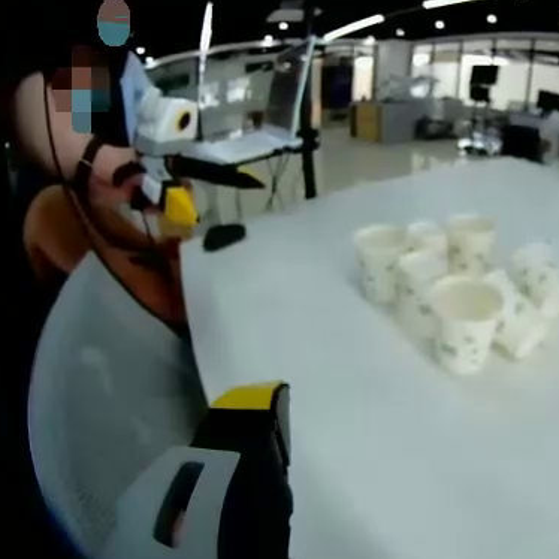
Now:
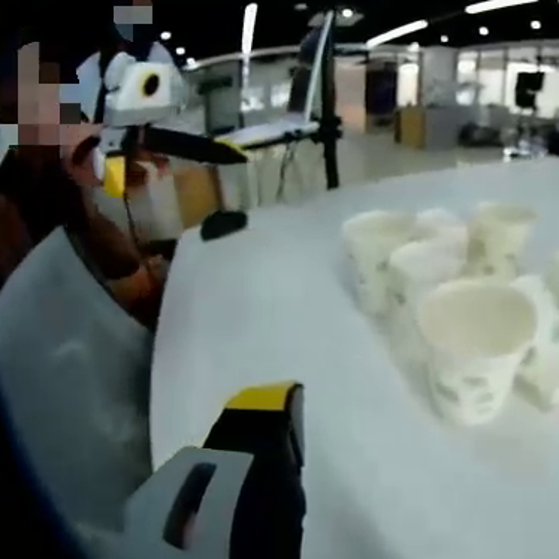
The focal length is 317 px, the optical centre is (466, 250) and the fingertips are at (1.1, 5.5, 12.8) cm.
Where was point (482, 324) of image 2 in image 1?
[466, 306]
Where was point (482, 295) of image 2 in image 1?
[466, 287]
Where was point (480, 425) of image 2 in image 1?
[470, 373]
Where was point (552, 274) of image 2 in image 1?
[512, 270]
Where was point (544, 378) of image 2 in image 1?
[510, 341]
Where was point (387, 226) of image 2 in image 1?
[389, 239]
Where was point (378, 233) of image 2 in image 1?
[384, 246]
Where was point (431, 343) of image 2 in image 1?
[441, 317]
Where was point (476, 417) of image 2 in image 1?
[468, 367]
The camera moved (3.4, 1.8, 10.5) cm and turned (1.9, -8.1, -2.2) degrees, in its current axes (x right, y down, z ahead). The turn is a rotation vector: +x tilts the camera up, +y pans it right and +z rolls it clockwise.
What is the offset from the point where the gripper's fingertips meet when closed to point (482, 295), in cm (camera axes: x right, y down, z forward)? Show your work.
Match in image 1: (466, 287)
Lens distortion: small
Corrected for the turn = (466, 287) rotated by (-1.9, 8.1, 2.2) degrees = (510, 299)
Shift in x = 510 - 482 = 28 px
Pixels from centre = 510 - 466 = 44 px
Depth = (focal length * move right - pixels from centre * move ahead) / shift = (317 * 3.4 - 44 * 10.5) / 28 = (1077.8 - 462) / 28 = 615.8 / 28 = 22.0 cm
Right of the camera = (x - centre x) * depth / focal length = (482 - 466) * 22.0 / 317 = 1.1 cm
Down from the camera = (y - centre y) * depth / focal length = (295 - 250) * 22.0 / 317 = 3.1 cm
Offset = (right, down, depth) - fingertips = (1.1, 3.1, 22.0) - (1.1, 5.5, 12.8) = (0.0, -2.4, 9.2) cm
Between the fingers? no
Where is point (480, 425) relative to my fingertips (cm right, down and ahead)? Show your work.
Match in image 1: (470, 373)
Lens distortion: too large to triangulate
Estimated depth ~ 19.4 cm
Right of the camera ~ 1.0 cm
Down from the camera ~ 12.0 cm
Offset = (right, down, depth) - fingertips = (1.0, 12.0, 19.4) - (1.1, 5.5, 12.8) = (-0.1, 6.5, 6.6) cm
Between the fingers? no
